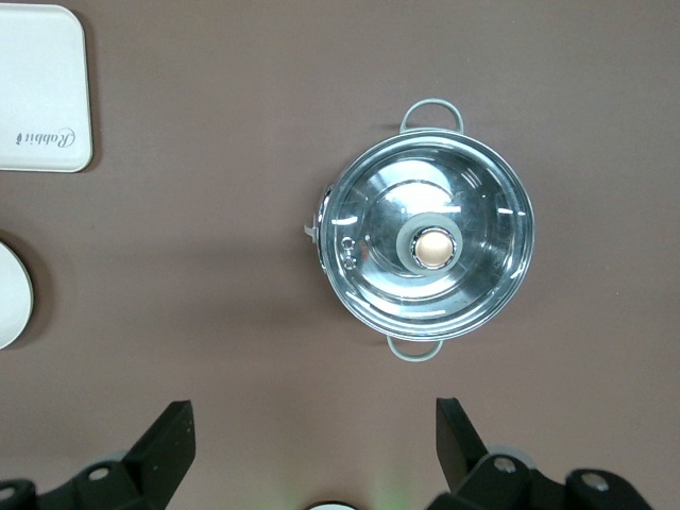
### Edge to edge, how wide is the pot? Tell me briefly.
Around 24.0 cm across.

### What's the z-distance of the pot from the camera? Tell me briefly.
About 41.9 cm.

